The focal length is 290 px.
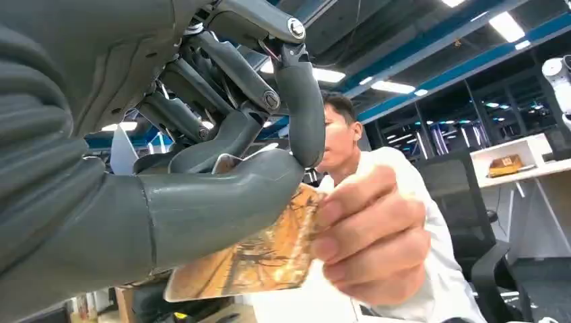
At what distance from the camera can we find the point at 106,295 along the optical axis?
3.379ft

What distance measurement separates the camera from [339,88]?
135.37 inches

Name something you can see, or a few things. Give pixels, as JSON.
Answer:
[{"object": "orange patterned card", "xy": [260, 258]}]
